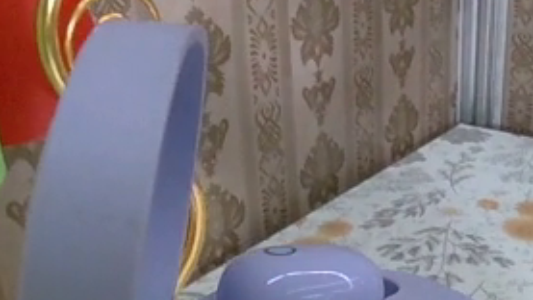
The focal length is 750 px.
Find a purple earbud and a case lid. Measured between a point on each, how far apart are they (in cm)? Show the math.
Purple earbud: pixel (283, 291), depth ≈ 8.6 cm
Case lid: pixel (112, 187), depth ≈ 5.2 cm
Difference in the image plane ≈ 1.7 cm
Depth difference = 8.6 - 5.2 = 3.4 cm
Distance = sqrt(difference in the image plane^2 + depth difference^2) = sqrt(1.7^2 + 3.4^2) = 3.8 cm
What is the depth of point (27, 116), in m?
0.36
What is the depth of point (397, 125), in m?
0.80
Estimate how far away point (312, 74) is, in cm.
66.4
